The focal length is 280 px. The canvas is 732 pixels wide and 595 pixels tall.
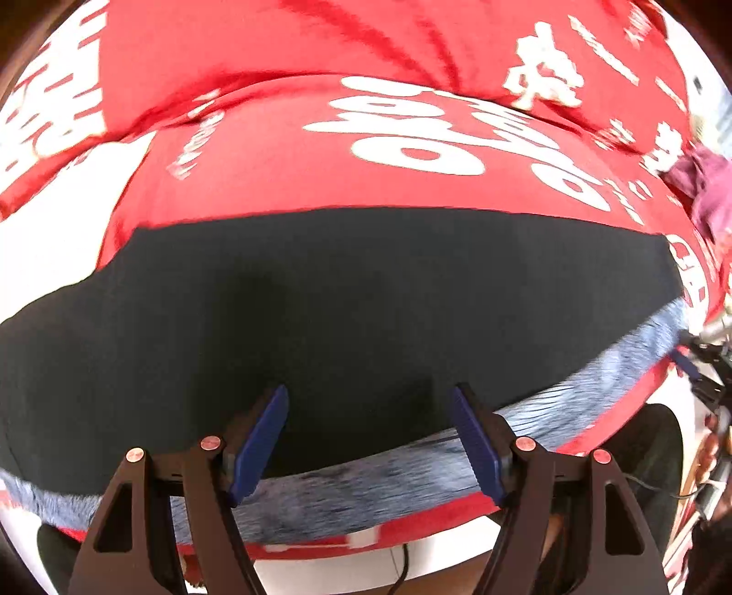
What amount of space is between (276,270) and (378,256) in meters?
0.059

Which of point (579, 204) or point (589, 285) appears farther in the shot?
point (579, 204)

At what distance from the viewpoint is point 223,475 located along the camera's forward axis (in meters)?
0.063

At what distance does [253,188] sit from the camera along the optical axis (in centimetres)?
19.8

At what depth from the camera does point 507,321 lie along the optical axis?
0.510ft

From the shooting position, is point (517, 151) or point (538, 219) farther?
point (517, 151)

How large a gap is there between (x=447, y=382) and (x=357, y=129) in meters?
0.254

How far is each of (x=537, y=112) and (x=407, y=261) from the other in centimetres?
48.7

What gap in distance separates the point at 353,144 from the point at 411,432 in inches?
9.45

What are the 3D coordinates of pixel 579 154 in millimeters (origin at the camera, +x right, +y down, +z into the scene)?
(354, -260, 318)

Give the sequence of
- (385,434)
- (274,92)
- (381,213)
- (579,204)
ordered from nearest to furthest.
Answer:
(385,434)
(381,213)
(579,204)
(274,92)

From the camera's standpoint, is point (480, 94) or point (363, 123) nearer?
point (363, 123)

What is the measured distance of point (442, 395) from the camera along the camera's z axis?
0.135m

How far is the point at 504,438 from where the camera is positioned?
7.6 cm

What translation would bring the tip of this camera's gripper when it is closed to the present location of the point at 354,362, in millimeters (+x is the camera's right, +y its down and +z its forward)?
(-6, -9, 6)

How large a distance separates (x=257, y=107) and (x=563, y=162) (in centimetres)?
42.9

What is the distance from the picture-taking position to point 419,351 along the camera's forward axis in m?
0.143

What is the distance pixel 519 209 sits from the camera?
210 millimetres

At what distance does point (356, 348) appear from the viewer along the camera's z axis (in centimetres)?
14.0

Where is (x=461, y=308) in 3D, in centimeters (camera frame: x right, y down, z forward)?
(5.3, -0.1, 15.5)

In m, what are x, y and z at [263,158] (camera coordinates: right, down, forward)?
(-0.097, -0.140, 0.220)

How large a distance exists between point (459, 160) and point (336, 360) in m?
0.219

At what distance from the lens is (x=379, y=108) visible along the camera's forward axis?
28.2 centimetres

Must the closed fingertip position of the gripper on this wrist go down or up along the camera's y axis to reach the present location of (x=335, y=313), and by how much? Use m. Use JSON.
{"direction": "up", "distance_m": 0.033}

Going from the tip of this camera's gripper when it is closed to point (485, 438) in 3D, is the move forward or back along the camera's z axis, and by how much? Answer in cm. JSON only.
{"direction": "back", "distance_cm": 5.3}

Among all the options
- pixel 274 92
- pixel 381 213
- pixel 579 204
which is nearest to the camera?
pixel 381 213

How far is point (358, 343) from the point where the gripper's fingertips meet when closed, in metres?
0.021
